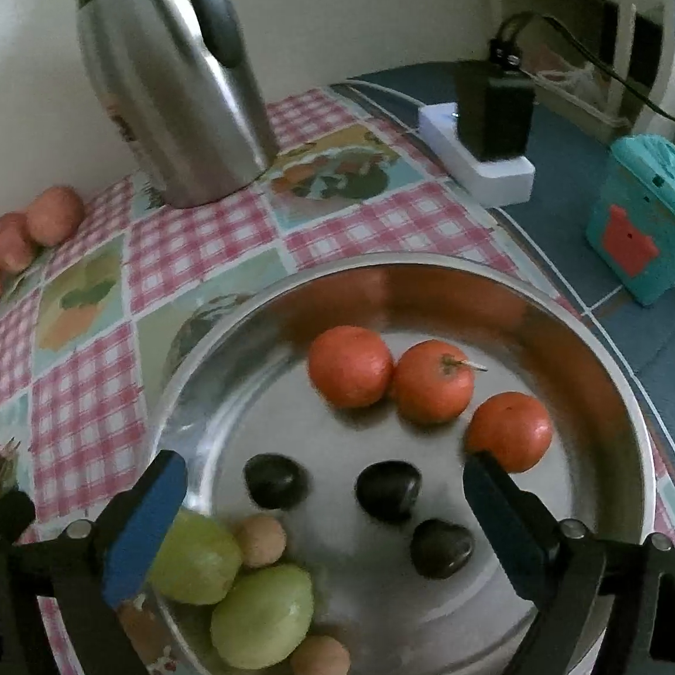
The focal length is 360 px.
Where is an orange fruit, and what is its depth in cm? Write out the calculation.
Position in the image: (348, 360)
Opposite edges: (307, 367), (393, 367)
Span in the image = 393 - 307 = 86 px
Real span: about 3.8 cm
Distance = focal length * real span / span in the image = 360 * 3.8 / 86 = 15.9 cm
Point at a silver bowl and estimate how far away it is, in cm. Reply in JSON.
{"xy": [429, 646], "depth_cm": 11.7}
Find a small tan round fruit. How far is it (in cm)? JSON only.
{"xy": [319, 661], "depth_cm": 10.8}
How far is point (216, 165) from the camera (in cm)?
25.4
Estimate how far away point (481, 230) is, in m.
0.208
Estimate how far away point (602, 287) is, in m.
0.175
